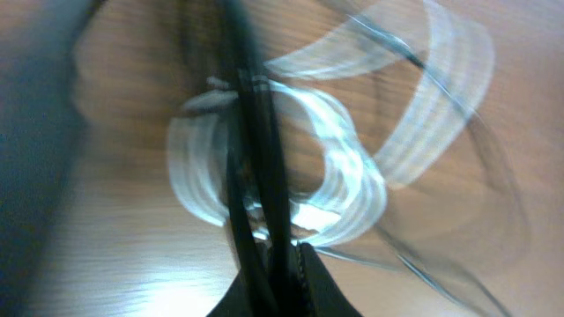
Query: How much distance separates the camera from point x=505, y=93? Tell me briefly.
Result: Close to 11.8 inches.
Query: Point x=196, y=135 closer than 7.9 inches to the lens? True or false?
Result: True.
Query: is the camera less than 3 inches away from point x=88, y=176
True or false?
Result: False.
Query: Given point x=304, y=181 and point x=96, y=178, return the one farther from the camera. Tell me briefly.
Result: Point x=304, y=181.
